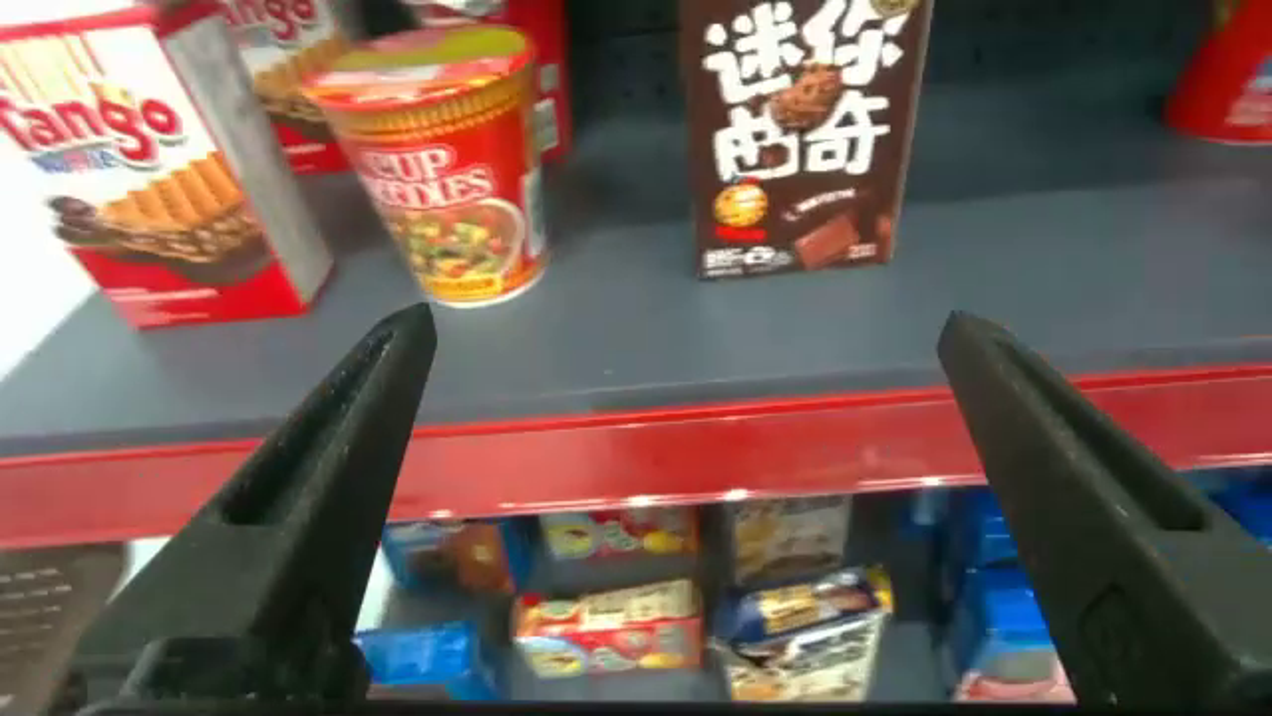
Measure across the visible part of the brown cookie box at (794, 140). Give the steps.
Real span ≈ 9.2 cm
Edges: (690, 140), (911, 140)
Span in pixels = 911 - 690 = 221 px
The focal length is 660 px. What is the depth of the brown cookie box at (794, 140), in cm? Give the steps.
Depth = focal length * real span / span in pixels = 660 * 9.2 / 221 = 27.5 cm
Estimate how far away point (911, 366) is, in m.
0.25
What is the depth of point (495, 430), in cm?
25.6
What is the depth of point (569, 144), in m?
0.43
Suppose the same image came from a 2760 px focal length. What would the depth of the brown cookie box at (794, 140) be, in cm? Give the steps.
Depth = focal length * real span / span in pixels = 2760 * 9.2 / 221 = 114.9 cm
